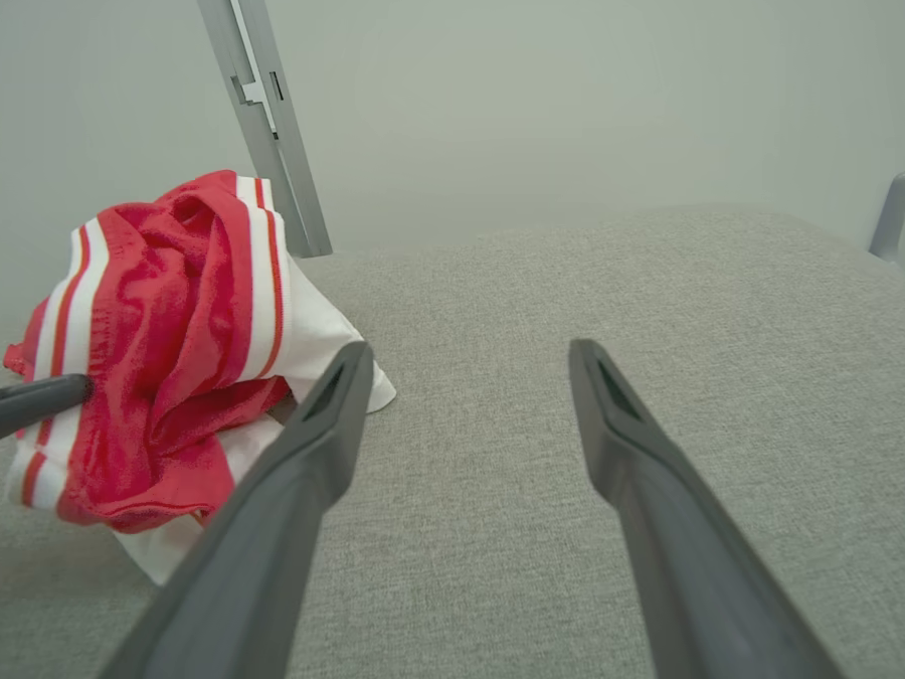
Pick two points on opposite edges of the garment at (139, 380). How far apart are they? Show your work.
Real size: about 14.6 cm
Edges: (36, 508), (277, 212)
Apparent size = sqrt((277 - 36)^2 + (508 - 212)^2) = 382 px
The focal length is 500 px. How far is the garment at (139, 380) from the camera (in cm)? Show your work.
Distance = focal length * real size / apparent size = 500 * 14.6 / 382 = 19.1 cm
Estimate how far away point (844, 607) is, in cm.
16.8
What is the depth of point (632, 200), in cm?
78.3
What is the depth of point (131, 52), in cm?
62.4
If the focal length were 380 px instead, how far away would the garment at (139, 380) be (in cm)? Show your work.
Distance = focal length * real size / apparent size = 380 * 14.6 / 382 = 14.5 cm
